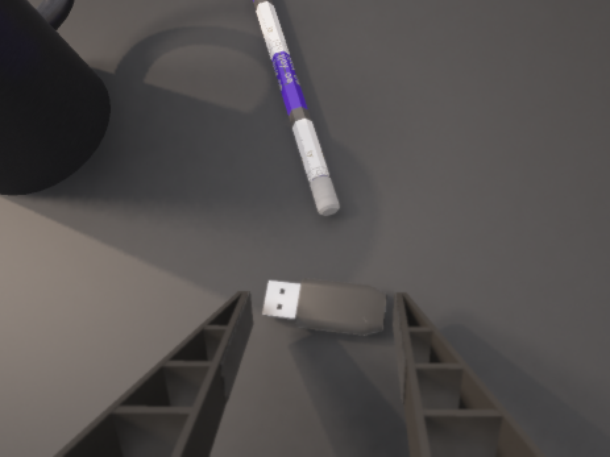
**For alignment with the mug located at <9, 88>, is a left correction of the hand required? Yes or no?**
Yes

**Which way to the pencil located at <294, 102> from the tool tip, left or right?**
left

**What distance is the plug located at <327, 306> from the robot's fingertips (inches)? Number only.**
0.2

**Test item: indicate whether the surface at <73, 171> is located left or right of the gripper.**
left

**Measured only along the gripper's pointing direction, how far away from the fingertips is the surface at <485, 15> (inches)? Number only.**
3.7

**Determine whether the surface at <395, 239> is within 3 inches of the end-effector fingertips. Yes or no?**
Yes

